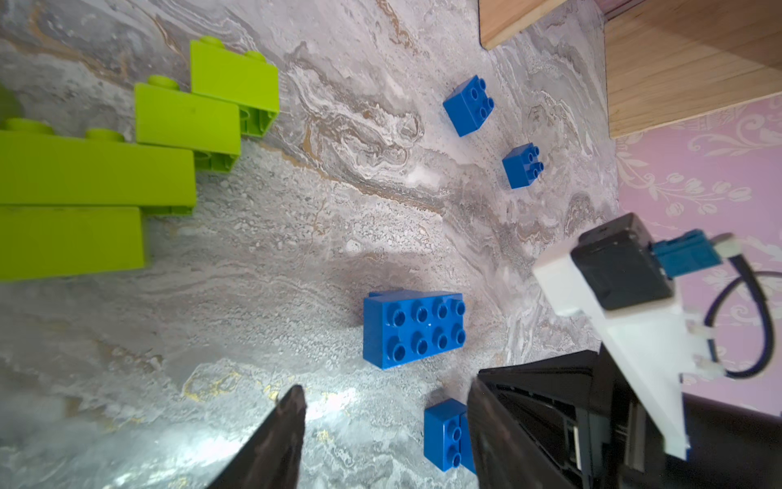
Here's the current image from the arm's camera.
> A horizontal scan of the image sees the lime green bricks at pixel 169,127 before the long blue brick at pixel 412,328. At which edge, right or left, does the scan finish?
Right
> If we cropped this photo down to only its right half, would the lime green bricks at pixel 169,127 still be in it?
No
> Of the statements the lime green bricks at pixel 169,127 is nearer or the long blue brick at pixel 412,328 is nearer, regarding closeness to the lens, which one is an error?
The long blue brick is nearer
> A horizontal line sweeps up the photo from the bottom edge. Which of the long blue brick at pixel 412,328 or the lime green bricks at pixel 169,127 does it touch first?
The long blue brick
